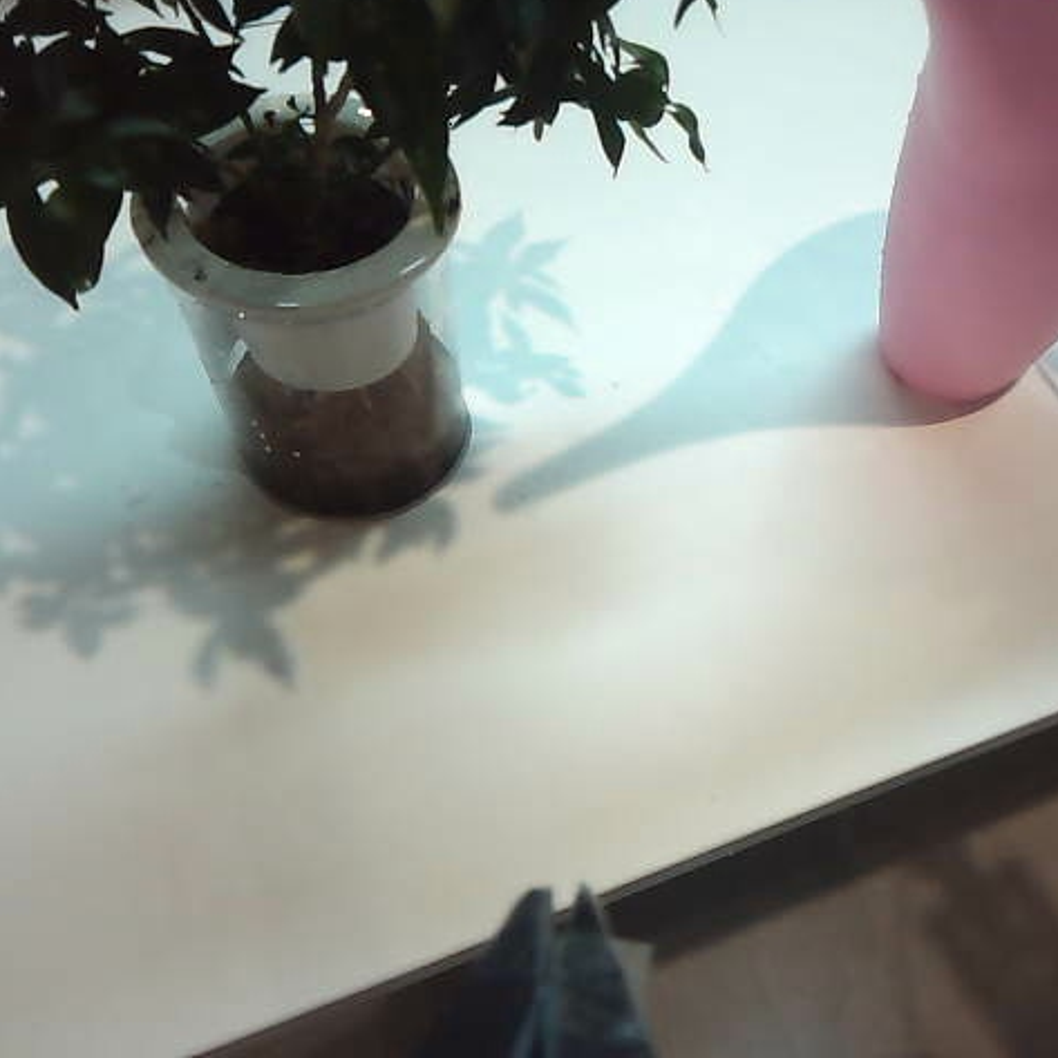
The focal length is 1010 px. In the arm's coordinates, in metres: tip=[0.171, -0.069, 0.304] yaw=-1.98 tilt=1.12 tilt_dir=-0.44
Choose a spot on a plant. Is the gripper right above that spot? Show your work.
Plant: pixel (325, 276)
Going straight down, the gripper lands: below the picture
Offset right in the picture: about -0.097 m
Offset up in the picture: about 0.239 m
Picture right, in the arm's axes = (cos(yaw), sin(yaw)) = (cos(-1.98), sin(-1.98)) = (-0.398, -0.917)
Picture up, in the arm's axes = (-sin(yaw), cos(yaw)) = (0.917, -0.398)
Move = offset right * picture right + offset up * picture up = -0.097 * (-0.398, -0.917) + 0.239 * (0.917, -0.398) = (0.258, -0.006) m
New position = tip + move = (0.171, -0.069) + (0.258, -0.006) = (0.429, -0.075) m
Length of the move = sqrt(0.258^2 + (-0.006)^2) = 0.258 m
Lined up (within 0.02 m)? 0.258 >= 0.02, so no
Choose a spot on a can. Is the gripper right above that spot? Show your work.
Can: pixel (1043, 209)
Going straight down, the gripper lands: below the picture
Offset right in the picture: about 0.159 m
Offset up in the picture: about 0.295 m
Picture right, in the arm's axes = (cos(yaw), sin(yaw)) = (cos(-1.98), sin(-1.98)) = (-0.398, -0.917)
Picture up, in the arm's axes = (-sin(yaw), cos(yaw)) = (0.917, -0.398)
Move = offset right * picture right + offset up * picture up = 0.159 * (-0.398, -0.917) + 0.295 * (0.917, -0.398) = (0.207, -0.263) m
New position = tip + move = (0.171, -0.069) + (0.207, -0.263) = (0.378, -0.332) m
Length of the move = sqrt(0.207^2 + (-0.263)^2) = 0.335 m
Lined up (within 0.02 m)? 0.335 >= 0.02, so no
